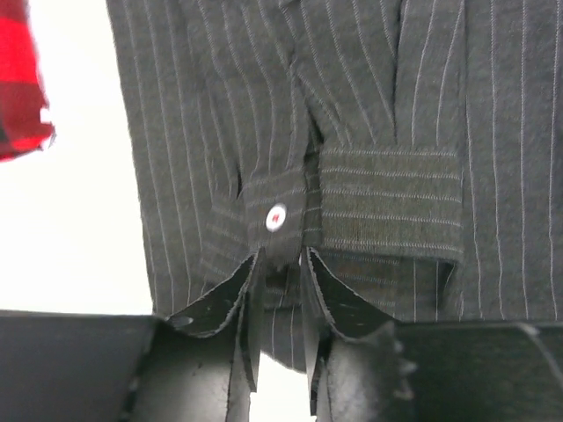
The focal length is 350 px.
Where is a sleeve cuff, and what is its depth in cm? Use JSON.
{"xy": [276, 216], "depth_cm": 18.4}
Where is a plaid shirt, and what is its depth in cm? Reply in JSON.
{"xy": [19, 83], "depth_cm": 22.9}
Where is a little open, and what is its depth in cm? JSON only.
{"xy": [281, 261], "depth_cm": 19.1}
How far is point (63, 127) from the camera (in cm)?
24.8
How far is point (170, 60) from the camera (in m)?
0.21
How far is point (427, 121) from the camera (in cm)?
16.3
